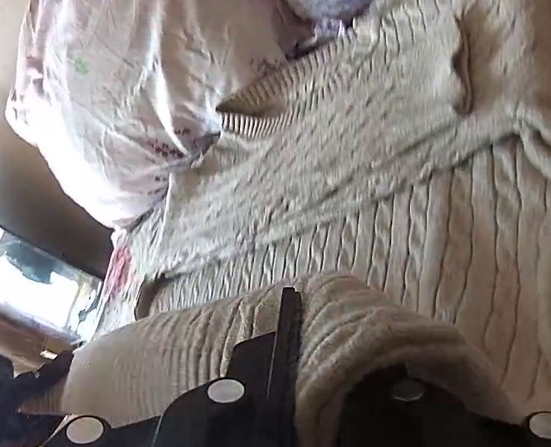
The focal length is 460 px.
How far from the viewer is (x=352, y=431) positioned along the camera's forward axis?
0.075m

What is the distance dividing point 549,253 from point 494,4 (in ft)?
0.475

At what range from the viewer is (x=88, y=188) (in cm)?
65.9

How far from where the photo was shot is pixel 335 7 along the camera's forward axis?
1.277 feet

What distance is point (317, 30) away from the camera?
40.9cm

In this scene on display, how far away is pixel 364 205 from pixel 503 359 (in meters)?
0.127

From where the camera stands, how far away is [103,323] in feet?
2.277

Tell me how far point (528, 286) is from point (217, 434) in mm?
136

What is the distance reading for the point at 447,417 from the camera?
0.072m

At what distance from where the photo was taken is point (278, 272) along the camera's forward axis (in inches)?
12.30

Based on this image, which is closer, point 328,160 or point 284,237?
point 328,160

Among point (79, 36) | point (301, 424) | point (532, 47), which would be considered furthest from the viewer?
point (79, 36)

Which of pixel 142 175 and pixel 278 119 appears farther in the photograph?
pixel 142 175

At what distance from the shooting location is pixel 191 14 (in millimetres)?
408

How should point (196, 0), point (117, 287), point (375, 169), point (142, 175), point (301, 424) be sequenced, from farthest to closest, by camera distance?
point (117, 287), point (142, 175), point (196, 0), point (375, 169), point (301, 424)

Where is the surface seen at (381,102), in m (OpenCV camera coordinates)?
(0.065, -0.075, 0.271)

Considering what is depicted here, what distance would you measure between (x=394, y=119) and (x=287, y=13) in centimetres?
25.3

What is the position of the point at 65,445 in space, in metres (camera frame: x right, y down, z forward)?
(-0.038, 0.040, 0.069)

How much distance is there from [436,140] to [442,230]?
45 mm

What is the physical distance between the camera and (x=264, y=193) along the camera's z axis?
13.51 inches

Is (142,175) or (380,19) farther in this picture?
(142,175)

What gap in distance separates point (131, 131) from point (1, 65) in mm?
412

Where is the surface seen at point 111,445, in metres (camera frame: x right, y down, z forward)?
(-0.031, 0.041, 0.073)
